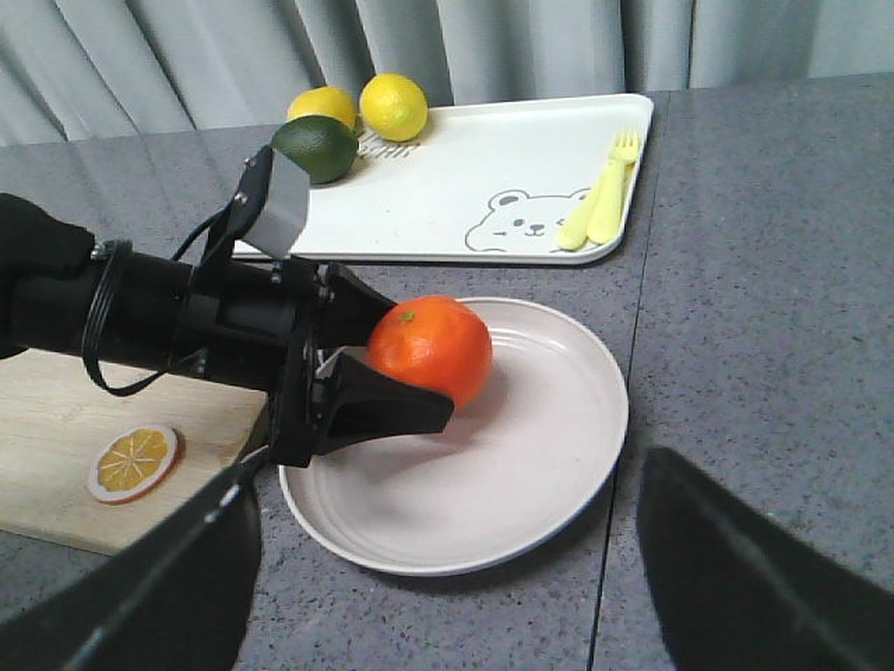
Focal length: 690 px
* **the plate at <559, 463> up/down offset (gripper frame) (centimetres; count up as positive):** -13
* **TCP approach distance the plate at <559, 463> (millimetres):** 218
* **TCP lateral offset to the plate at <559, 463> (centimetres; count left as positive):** -6
